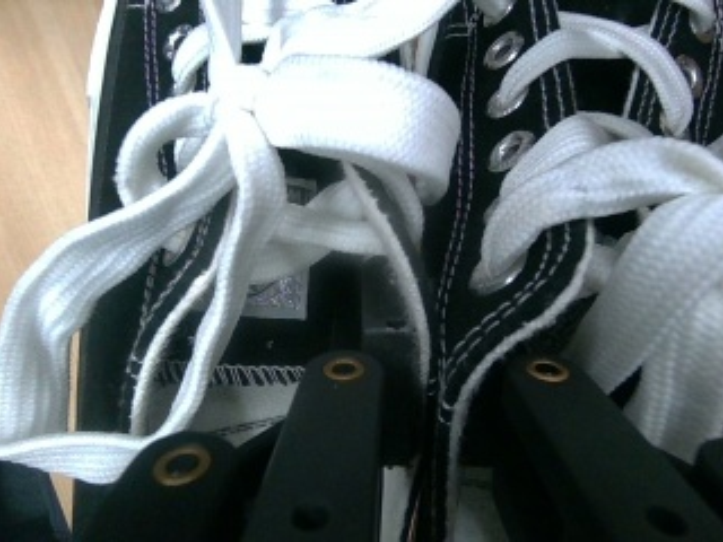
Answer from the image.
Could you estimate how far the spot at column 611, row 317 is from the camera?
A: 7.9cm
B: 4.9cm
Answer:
A
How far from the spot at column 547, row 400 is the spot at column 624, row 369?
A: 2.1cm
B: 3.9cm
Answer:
A
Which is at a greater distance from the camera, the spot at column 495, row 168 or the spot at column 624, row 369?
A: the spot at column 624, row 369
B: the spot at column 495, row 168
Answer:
B
